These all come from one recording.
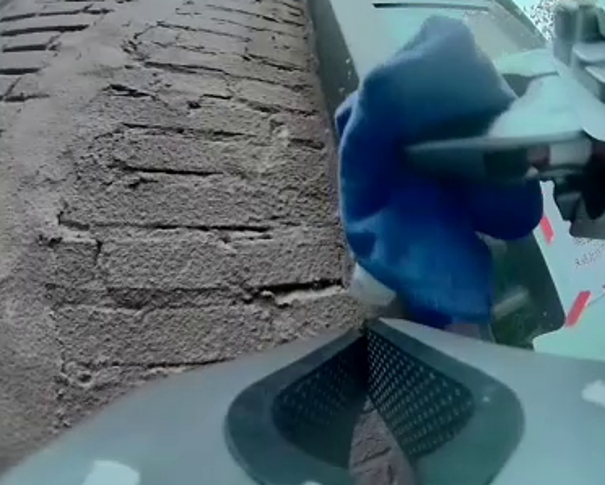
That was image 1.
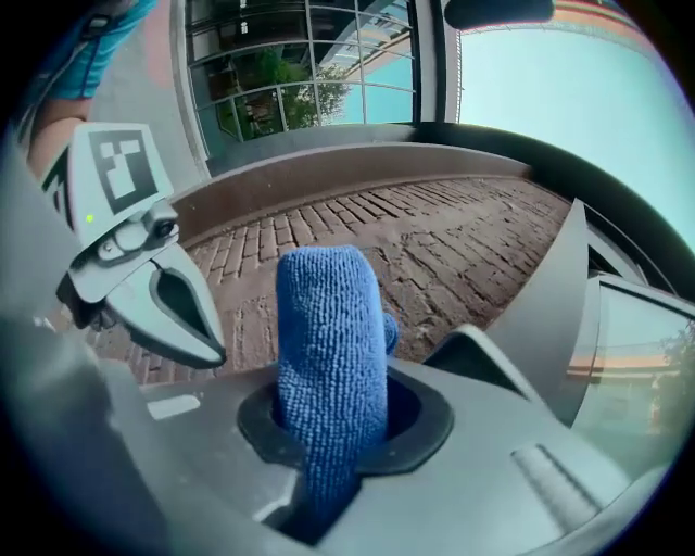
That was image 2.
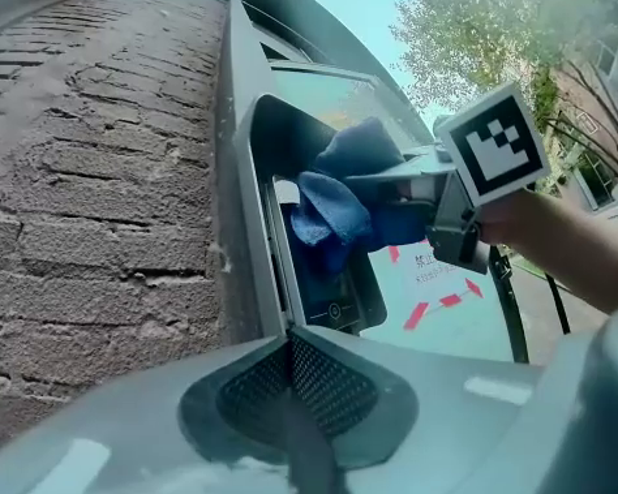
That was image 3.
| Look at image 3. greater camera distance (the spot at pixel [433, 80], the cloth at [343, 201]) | The spot at pixel [433, 80]. |
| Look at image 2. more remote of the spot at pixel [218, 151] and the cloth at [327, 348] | The spot at pixel [218, 151]. |
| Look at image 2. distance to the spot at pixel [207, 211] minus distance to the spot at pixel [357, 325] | 21.6 inches. |
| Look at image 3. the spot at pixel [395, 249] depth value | 21.9 inches. |
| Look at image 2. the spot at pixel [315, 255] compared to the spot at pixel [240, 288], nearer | The spot at pixel [315, 255]. |
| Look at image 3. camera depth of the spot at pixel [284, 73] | 33.4 inches. |
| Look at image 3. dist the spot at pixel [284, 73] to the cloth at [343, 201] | 44.9 inches. |
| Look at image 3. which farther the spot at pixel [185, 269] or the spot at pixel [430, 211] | The spot at pixel [185, 269]. |
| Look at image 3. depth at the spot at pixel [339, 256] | 7.2 inches. |
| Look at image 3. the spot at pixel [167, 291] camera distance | 8.1 inches. |
